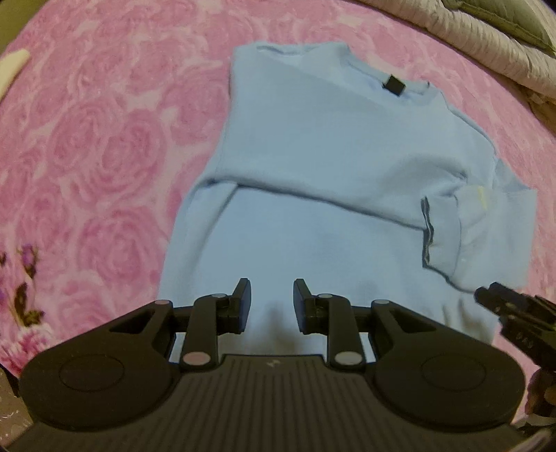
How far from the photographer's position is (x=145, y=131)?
0.927 ft

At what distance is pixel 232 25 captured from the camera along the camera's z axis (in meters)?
0.32

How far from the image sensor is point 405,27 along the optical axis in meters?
0.36

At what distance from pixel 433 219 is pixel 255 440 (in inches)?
12.35

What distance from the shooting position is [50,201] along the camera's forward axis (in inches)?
9.79

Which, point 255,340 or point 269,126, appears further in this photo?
point 269,126

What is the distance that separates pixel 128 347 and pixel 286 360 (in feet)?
0.15

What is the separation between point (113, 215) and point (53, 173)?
0.13 metres

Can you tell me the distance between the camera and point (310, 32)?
332mm

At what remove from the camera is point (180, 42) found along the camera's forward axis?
313 mm

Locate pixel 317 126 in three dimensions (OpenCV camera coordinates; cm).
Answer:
(5.6, -12.4, 29.9)

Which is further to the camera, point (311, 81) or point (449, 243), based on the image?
point (311, 81)

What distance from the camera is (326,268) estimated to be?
10.17 inches

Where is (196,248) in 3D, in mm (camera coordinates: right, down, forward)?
(-75, 21, 254)

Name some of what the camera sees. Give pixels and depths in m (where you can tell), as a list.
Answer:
- pink rose-patterned blanket (104, 139): 0.275 m
- black neck label (393, 84): 0.318 m
- light-blue T-shirt (330, 156): 0.292 m
- grey quilted duvet (487, 45)

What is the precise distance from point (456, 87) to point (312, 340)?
500 mm

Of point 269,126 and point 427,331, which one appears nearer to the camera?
point 427,331

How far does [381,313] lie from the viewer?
0.284 feet
